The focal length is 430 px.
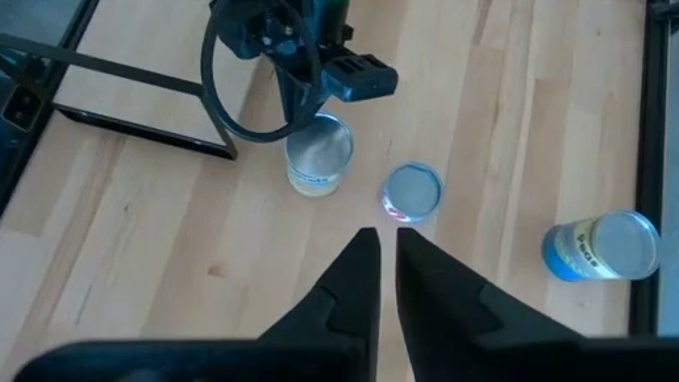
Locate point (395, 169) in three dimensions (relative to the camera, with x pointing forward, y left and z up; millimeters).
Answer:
(513, -67, 26)

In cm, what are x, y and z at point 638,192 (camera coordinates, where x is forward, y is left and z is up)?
(53.4, -37.7, -0.2)

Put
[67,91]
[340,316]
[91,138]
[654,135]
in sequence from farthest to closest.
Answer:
1. [654,135]
2. [91,138]
3. [67,91]
4. [340,316]

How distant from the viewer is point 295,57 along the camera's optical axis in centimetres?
36.8

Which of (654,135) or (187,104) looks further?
(654,135)

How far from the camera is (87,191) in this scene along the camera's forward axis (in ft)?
1.58

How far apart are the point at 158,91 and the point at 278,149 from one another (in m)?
0.15

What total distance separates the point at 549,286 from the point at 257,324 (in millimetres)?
336

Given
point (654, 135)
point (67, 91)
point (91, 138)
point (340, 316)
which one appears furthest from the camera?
point (654, 135)

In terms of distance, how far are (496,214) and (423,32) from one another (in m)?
0.26

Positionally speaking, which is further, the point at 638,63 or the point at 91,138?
the point at 638,63

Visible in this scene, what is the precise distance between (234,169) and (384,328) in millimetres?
248

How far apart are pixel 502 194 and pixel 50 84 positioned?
54.9 centimetres

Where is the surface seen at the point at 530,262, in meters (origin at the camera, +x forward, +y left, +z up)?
(0.504, -0.225, -0.084)

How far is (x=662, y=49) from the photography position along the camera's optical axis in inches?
22.74

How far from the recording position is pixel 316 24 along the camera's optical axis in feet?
1.12

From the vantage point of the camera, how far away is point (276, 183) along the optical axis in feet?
1.65

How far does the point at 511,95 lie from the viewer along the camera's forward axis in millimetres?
554

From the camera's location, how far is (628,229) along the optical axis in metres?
0.42

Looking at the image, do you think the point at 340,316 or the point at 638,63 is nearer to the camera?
the point at 340,316

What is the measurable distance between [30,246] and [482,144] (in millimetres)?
534

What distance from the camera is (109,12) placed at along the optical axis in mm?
484

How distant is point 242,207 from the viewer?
49.2cm
